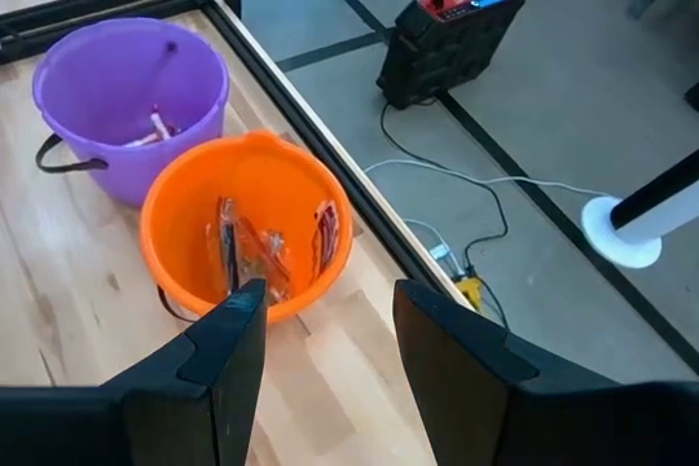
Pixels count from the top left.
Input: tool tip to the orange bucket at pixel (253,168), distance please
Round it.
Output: approx 30 centimeters
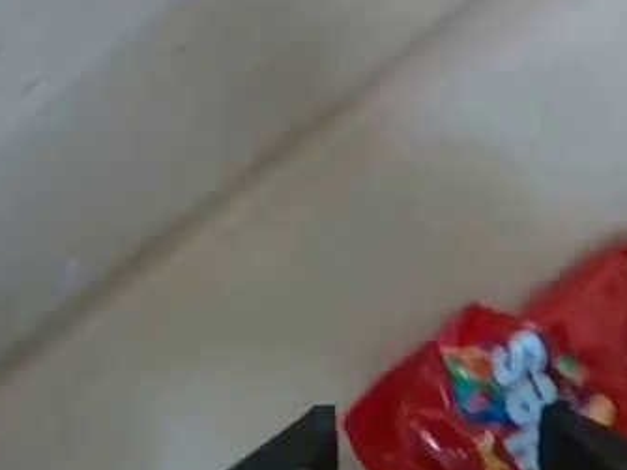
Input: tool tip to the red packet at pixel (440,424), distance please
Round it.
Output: approx 1 centimeter
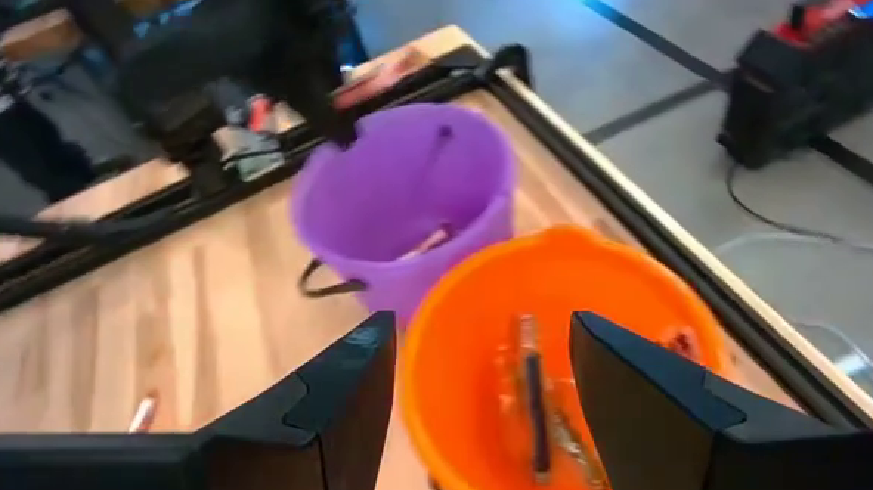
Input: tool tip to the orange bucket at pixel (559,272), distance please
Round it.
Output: approx 21 centimeters
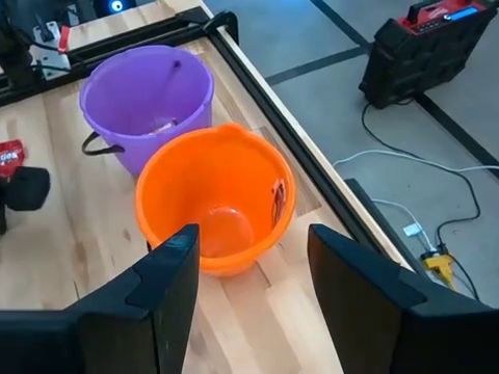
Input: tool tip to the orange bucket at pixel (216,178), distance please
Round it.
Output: approx 33 centimeters
